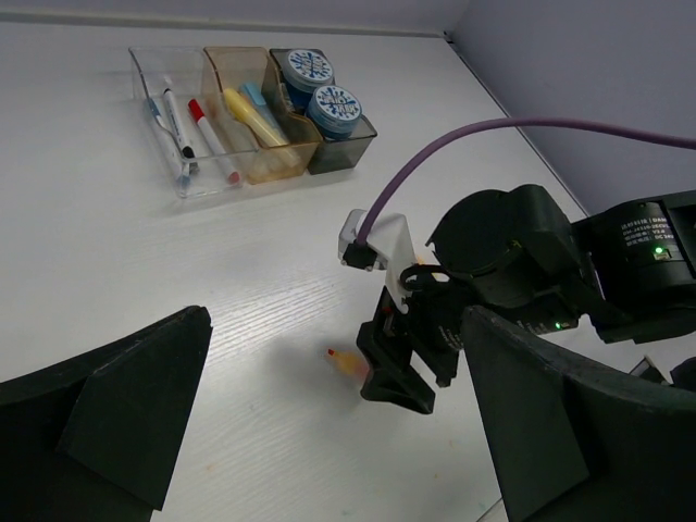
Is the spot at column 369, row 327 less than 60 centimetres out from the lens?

yes

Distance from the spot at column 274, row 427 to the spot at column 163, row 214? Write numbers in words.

twenty-four centimetres

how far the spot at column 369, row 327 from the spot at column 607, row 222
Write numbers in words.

seventeen centimetres

